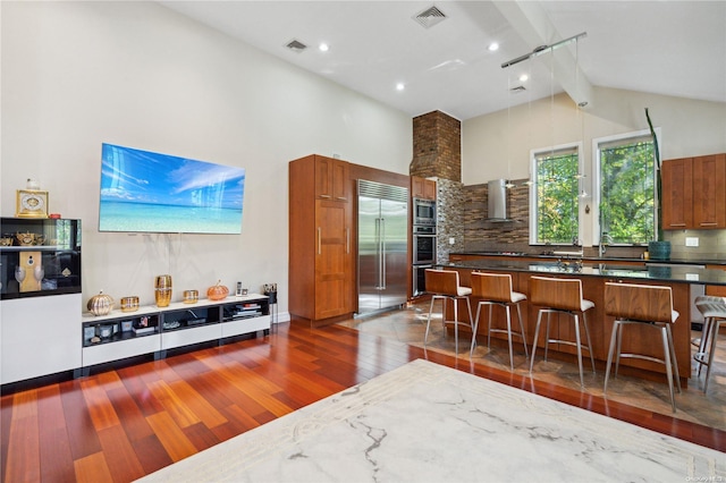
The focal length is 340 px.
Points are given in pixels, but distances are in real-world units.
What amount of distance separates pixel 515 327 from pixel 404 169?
14.0 ft

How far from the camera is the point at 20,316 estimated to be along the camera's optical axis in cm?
263

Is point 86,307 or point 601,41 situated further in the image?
point 601,41

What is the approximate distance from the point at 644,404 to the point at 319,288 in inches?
137

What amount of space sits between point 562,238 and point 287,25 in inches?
222

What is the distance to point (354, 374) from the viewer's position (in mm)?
3002

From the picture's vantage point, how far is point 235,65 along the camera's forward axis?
4418 mm

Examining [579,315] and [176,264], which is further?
[176,264]

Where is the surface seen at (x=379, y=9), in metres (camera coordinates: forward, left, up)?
(3.82, -0.19, 2.64)

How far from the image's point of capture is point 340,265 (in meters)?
4.92

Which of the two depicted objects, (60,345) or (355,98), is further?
(355,98)

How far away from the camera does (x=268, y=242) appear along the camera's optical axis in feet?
15.6

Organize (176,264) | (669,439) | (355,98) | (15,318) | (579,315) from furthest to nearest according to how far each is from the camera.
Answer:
(355,98), (176,264), (579,315), (15,318), (669,439)

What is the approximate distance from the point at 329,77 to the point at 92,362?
4880 millimetres

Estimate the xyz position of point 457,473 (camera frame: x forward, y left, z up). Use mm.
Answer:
(1732, -488, -1195)

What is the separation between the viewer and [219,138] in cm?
428

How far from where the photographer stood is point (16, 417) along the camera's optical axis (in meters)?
2.25

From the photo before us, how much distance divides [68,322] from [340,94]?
481 cm

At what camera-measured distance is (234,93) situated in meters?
4.41

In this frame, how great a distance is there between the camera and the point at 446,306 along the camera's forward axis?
4.26 metres

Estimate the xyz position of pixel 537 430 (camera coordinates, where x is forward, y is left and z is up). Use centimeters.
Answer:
(211, -109, -119)

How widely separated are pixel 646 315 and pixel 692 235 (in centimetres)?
366

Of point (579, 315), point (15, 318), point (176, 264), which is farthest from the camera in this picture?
point (176, 264)
